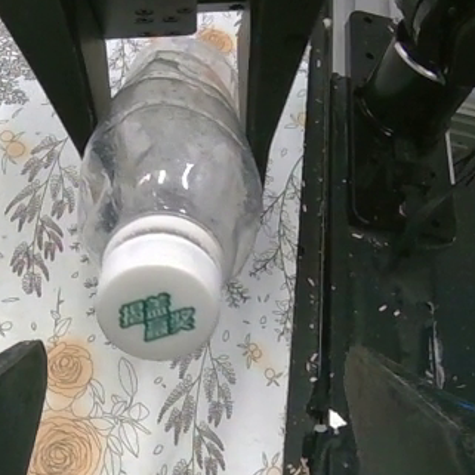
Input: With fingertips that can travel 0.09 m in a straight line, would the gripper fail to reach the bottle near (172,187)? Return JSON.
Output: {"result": false}
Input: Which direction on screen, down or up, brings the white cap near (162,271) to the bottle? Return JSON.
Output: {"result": "up"}
